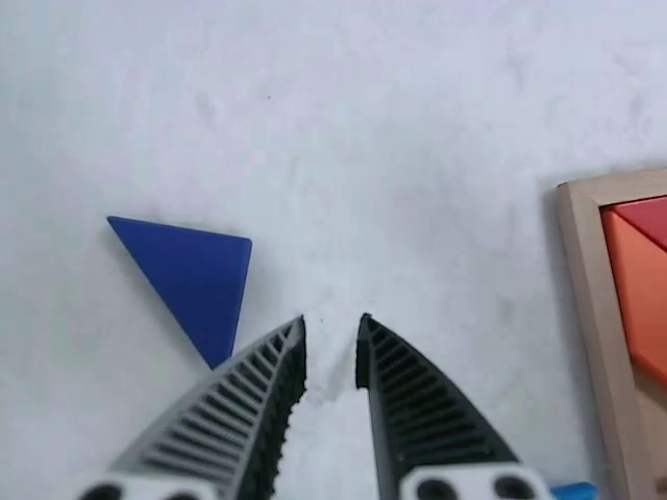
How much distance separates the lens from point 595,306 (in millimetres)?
153

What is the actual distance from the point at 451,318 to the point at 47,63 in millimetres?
160

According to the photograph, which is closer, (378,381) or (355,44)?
(378,381)

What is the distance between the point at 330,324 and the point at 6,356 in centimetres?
10.5

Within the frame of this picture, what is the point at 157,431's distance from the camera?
86 millimetres

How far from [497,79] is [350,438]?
0.131 meters

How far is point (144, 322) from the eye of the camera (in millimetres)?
153

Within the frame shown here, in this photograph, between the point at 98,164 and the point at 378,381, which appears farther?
the point at 98,164

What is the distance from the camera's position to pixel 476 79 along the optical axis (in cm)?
16.3

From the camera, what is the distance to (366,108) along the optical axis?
161 mm

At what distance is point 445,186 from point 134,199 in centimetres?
10.4

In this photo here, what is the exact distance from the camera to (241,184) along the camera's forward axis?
157mm

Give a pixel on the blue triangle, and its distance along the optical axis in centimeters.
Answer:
[194, 271], 14.7 centimeters

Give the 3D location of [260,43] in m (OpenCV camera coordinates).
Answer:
(-0.025, -0.070, 0.161)

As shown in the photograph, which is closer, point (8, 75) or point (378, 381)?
point (378, 381)

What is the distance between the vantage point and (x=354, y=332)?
15.5 cm

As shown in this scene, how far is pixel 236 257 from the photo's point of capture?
148 mm

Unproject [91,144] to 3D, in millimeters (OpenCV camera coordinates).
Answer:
(-81, -35, 157)
